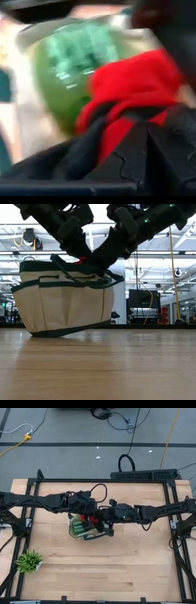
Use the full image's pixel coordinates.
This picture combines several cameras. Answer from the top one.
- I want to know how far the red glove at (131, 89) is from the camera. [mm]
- roughly 115 mm
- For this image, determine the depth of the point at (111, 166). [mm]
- roughly 66 mm
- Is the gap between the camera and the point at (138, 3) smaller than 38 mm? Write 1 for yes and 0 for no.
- 0
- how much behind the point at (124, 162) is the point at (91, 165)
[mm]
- roughly 32 mm
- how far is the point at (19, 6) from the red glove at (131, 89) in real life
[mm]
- roughly 60 mm
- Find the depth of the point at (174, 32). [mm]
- roughly 89 mm
